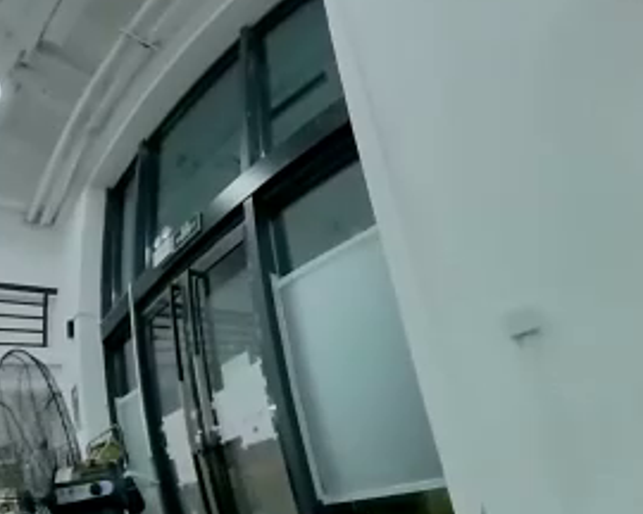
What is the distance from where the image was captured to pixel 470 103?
1.216 m

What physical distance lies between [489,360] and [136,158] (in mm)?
4304

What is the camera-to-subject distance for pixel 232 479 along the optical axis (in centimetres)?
202.3

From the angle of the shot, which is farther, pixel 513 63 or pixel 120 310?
pixel 120 310

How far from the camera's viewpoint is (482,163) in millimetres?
1119

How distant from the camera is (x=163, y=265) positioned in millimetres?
2876

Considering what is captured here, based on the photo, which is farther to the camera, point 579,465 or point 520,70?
point 520,70

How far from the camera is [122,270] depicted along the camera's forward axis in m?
3.883

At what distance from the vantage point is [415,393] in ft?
4.542

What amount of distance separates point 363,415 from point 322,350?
395 millimetres

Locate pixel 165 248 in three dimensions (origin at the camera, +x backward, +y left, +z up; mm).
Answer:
(-2879, 1184, 96)

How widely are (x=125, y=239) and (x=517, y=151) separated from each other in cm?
399.2

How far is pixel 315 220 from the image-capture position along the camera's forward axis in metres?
2.102

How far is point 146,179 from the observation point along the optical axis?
153.65 inches

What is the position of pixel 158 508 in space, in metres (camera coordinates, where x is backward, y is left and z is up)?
(-2.501, 1.466, -1.872)

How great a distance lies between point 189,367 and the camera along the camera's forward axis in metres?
2.433

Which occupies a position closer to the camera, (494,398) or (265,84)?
(494,398)

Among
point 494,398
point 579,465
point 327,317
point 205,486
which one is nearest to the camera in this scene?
point 579,465

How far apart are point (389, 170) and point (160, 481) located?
2738mm

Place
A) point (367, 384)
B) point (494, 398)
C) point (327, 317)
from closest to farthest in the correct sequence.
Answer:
point (494, 398) < point (367, 384) < point (327, 317)

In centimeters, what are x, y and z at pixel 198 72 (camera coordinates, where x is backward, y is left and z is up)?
(-356.2, 121.0, 176.2)

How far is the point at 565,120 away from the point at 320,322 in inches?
54.63

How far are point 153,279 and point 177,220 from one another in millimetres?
566
